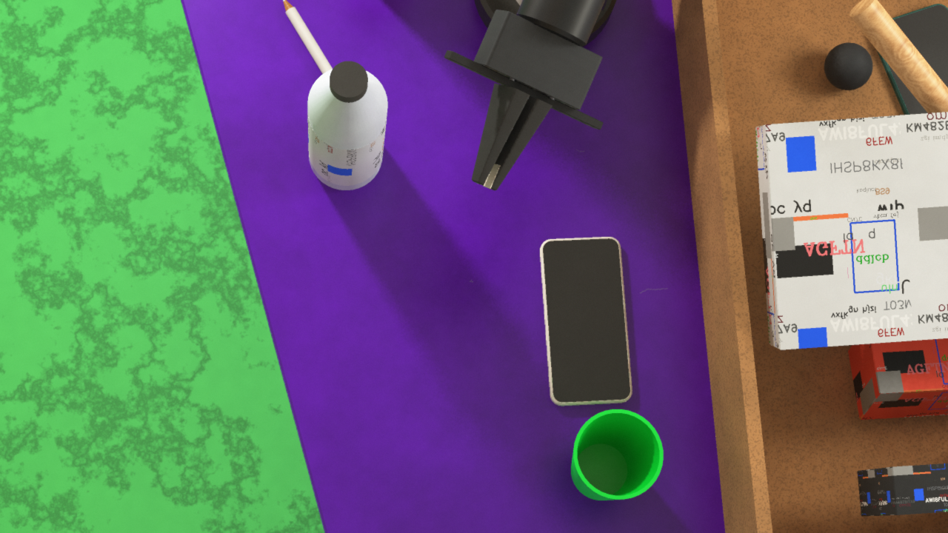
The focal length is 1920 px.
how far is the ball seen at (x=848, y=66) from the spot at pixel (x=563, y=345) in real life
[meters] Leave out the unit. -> 0.36
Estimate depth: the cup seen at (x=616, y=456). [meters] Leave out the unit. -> 1.65
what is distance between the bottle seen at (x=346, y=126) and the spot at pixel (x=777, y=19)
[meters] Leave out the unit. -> 0.45
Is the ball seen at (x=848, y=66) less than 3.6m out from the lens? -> Yes
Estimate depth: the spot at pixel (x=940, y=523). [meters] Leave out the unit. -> 1.65
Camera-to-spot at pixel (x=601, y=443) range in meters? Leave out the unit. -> 1.65
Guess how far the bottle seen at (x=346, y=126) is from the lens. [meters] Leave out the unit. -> 1.53
